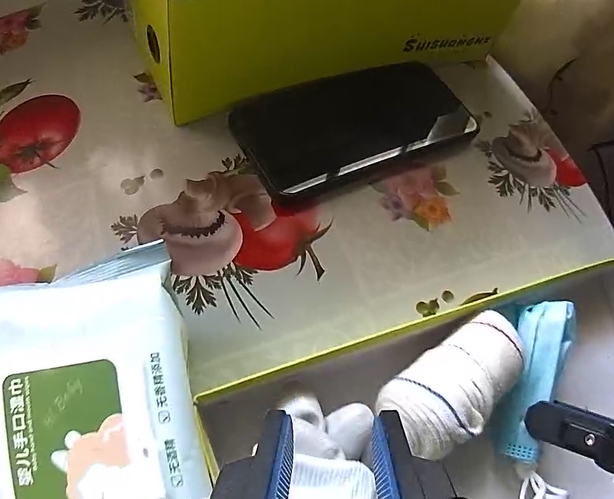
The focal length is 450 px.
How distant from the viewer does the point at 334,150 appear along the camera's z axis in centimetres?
27.1

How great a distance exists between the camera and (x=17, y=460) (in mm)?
122

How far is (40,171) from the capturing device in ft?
0.803

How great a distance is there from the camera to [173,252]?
0.235 m

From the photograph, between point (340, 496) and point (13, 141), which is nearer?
point (340, 496)

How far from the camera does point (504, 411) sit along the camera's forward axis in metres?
0.210

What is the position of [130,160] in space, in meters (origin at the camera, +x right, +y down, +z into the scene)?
(-0.107, -0.056, 0.257)

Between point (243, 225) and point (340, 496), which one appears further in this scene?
point (243, 225)

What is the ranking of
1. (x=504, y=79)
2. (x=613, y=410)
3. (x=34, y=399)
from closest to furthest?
1. (x=34, y=399)
2. (x=613, y=410)
3. (x=504, y=79)

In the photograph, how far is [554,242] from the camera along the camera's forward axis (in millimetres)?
283

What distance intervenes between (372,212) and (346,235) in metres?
0.023

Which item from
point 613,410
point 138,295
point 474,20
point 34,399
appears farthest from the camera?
point 474,20

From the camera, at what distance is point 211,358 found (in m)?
0.214

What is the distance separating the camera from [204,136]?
0.894ft

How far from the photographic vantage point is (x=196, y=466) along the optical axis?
0.142 metres

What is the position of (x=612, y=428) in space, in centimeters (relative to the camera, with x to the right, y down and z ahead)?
(12.8, 7.1, 14.6)

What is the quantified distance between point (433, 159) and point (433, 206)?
1.54 inches

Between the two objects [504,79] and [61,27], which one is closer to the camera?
[61,27]

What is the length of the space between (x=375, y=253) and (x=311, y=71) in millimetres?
131

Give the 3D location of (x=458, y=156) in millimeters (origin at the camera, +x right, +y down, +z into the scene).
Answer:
(105, -67, 300)

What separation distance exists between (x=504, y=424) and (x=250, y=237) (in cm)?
17.0

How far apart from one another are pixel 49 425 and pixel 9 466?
0.024 meters

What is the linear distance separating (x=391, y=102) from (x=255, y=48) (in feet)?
0.339
